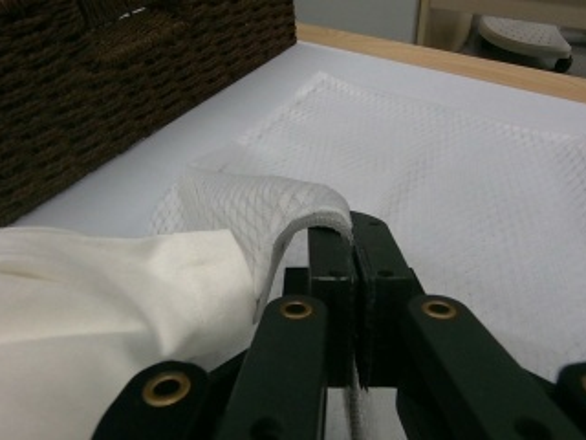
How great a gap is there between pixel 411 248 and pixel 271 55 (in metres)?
0.29

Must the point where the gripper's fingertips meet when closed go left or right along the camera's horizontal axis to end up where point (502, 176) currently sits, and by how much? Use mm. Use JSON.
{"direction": "right", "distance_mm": 126}

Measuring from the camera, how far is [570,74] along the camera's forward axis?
4.822 feet

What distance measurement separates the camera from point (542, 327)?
0.18 m

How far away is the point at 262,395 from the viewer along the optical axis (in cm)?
5.2

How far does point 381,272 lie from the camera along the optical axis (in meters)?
0.08

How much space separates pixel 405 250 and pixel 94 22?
0.25 meters

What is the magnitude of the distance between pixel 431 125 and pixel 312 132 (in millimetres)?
94

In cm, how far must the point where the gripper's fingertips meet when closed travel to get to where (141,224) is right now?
18.6

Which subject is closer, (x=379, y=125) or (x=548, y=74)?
(x=379, y=125)

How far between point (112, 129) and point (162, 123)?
45mm

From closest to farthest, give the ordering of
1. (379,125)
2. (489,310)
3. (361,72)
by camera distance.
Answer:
(489,310)
(379,125)
(361,72)

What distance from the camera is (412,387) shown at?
2.79 inches

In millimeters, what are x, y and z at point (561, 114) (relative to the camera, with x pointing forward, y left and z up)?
(303, -212, 83)

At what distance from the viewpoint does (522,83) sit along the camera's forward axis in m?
0.36

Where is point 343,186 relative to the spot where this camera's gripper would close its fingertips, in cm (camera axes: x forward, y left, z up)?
(15.5, -2.0, 2.9)

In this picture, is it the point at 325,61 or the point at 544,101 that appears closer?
the point at 544,101

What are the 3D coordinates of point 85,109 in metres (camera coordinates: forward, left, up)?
(0.285, 0.146, 0.078)

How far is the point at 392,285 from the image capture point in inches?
3.05

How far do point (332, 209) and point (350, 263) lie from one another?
0.03 metres

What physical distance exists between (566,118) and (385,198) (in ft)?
0.57

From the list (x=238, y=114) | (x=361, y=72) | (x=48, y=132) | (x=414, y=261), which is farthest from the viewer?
(x=361, y=72)

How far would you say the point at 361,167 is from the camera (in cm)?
28.0

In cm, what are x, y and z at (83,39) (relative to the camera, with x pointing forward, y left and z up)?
(26.7, 13.8, 11.9)

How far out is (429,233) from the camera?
0.753ft

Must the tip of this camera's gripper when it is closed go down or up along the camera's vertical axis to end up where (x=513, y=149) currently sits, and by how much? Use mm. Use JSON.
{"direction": "up", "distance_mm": 57}

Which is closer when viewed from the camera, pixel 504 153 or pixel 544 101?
pixel 504 153
